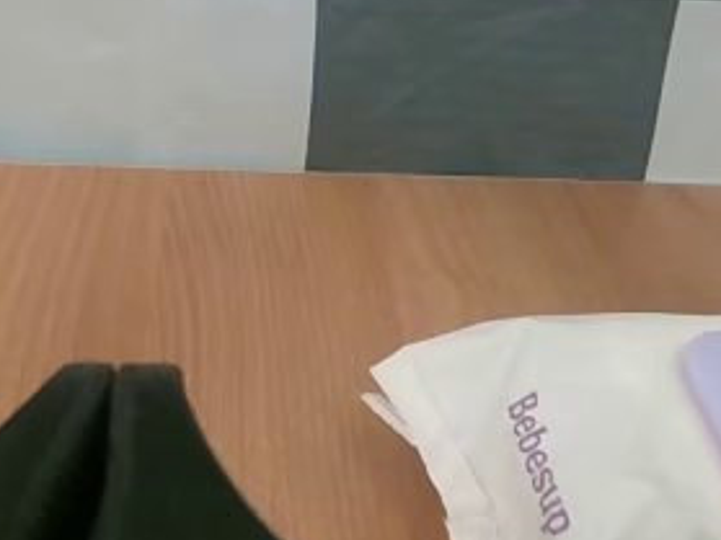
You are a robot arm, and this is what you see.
The estimated depth of the spot at (x=396, y=344) from the camera is 363 mm.
Of the spot at (x=267, y=202) and the spot at (x=711, y=352), the more distant from the viewpoint is the spot at (x=267, y=202).
The depth at the spot at (x=352, y=306) is 378 mm.
The photo places the spot at (x=657, y=251) at a depth of 428 mm.
